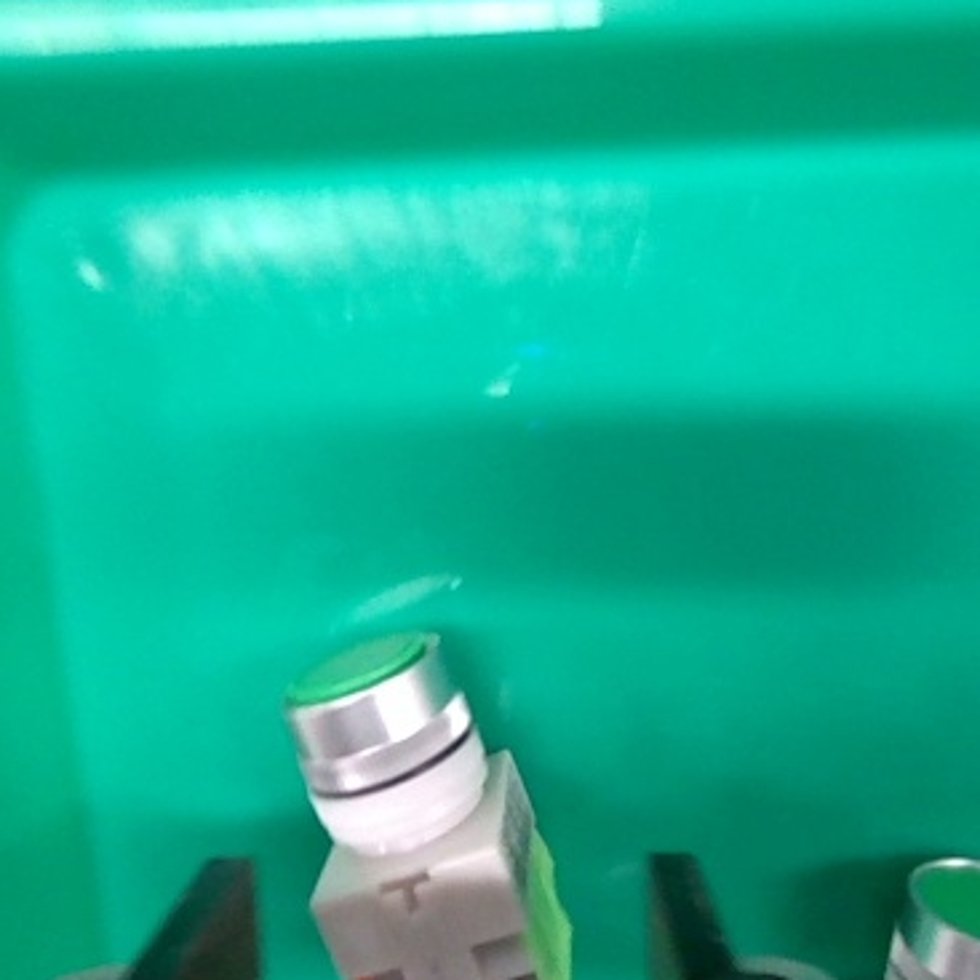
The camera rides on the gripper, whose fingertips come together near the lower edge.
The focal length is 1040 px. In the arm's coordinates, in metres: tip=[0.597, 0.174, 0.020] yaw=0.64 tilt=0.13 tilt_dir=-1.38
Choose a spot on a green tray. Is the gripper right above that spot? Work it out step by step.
Green tray: at (810, 332)
Where the gripper would land: (453, 950)
Error right in the image ≈ 0.058 m
Error up in the image ≈ 0.095 m
Image right, in the arm's axes = (cos(yaw), sin(yaw)) = (cos(0.64), sin(0.64)) = (0.802, 0.597)
Image up, in the arm's axes = (-sin(yaw), cos(yaw)) = (-0.597, 0.802)
Move = error right × image right + error up × image up = 0.058 × (0.802, 0.597) + 0.095 × (-0.597, 0.802) = (-0.010, 0.111) m
Target = tip + move = (0.597, 0.174) + (-0.010, 0.111) = (0.587, 0.285) m
Distance to move = √((-0.010)² + 0.111²) = 0.111 m
Lined up (within 0.02 m)? 0.111 ≥ 0.02, so no
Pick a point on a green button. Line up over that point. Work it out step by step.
Green button: at (377, 660)
Where the gripper would land: (453, 950)
Error right in the image ≈ -0.012 m
Error up in the image ≈ 0.045 m
Image right, in the arm's axes = (cos(yaw), sin(yaw)) = (cos(0.64), sin(0.64)) = (0.802, 0.597)
Image up, in the arm's axes = (-sin(yaw), cos(yaw)) = (-0.597, 0.802)
Move = error right × image right + error up × image up = -0.012 × (0.802, 0.597) + 0.045 × (-0.597, 0.802) = (-0.036, 0.029) m
Target = tip + move = (0.597, 0.174) + (-0.036, 0.029) = (0.561, 0.203) m
Distance to move = √((-0.036)² + 0.029²) = 0.046 m
Lined up to begin with (within 0.02 m)? 0.046 ≥ 0.02, so no
